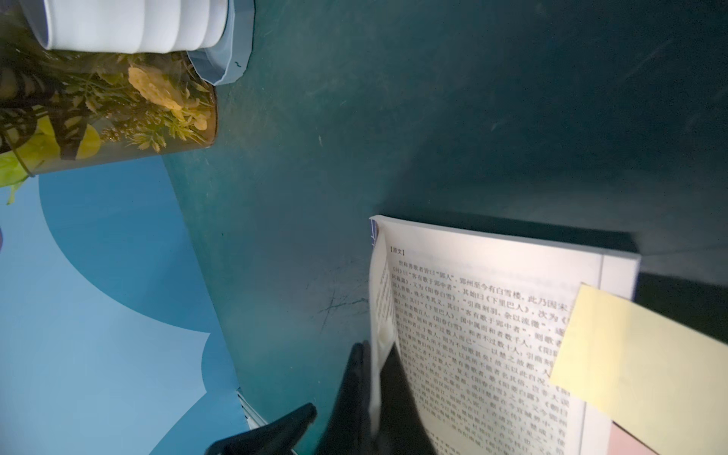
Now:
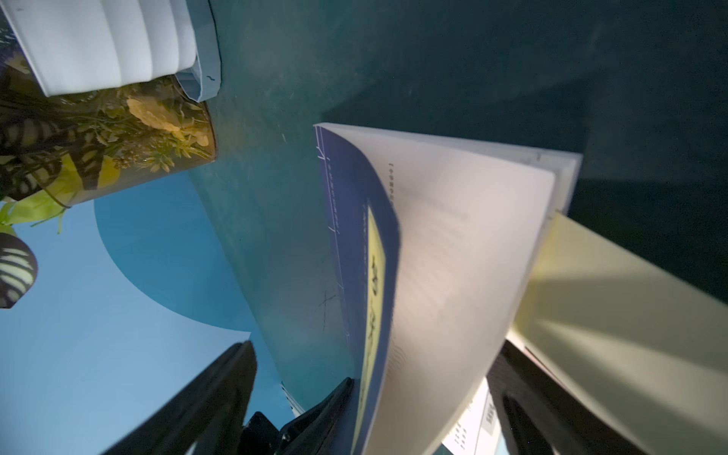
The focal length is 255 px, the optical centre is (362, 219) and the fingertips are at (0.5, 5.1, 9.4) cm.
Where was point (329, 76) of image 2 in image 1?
[398, 93]
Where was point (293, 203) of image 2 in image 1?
[313, 207]
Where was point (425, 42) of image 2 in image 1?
[521, 88]
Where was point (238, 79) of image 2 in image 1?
[272, 72]
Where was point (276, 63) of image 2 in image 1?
[331, 67]
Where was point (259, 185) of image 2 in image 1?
[269, 181]
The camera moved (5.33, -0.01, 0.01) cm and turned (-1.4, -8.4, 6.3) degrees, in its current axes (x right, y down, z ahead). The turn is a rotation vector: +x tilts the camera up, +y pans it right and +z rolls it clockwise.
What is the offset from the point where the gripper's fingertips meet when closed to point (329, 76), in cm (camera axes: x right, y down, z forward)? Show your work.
Match in image 1: (398, 93)
Lens distortion: small
Without the rotation = (398, 93) rotated by (1.4, 8.4, -6.3) degrees = (423, 76)
Shift in x = 423 - 329 = 94 px
Pixels from centre = 423 - 362 = 61 px
Depth = (focal length * move right - pixels from centre * move ahead) / shift = (255 * 5.33 - 61 * 0.01) / 94 = (1359.15 - 0.61) / 94 = 1358.54 / 94 = 14.5 cm
Right of the camera ~ -1.9 cm
Down from the camera ~ -7.6 cm
Offset = (right, down, depth) - fingertips = (-1.9, -7.6, 14.5) - (0.5, 5.1, 9.4) = (-2.4, -12.7, 5.1) cm
Between the fingers? no
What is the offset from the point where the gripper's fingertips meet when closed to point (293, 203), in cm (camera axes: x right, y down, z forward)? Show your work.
Match in image 1: (313, 207)
Lens distortion: small
Without the rotation = (313, 207) rotated by (1.4, 8.4, -6.3) degrees = (350, 204)
Shift in x = 350 - 293 = 57 px
Pixels from centre = 350 - 362 = -12 px
Depth = (focal length * move right - pixels from centre * move ahead) / shift = (255 * 5.33 - (-12) * 0.01) / 57 = (1359.15 - (-0.12)) / 57 = 1359.27 / 57 = 23.8 cm
Right of the camera = (x - centre x) * depth / focal length = (293 - 362) * 23.8 / 255 = -6.4 cm
Down from the camera = (y - centre y) * depth / focal length = (203 - 219) * 23.8 / 255 = -1.5 cm
Offset = (right, down, depth) - fingertips = (-6.4, -1.5, 23.8) - (0.5, 5.1, 9.4) = (-6.9, -6.6, 14.4) cm
Between the fingers? no
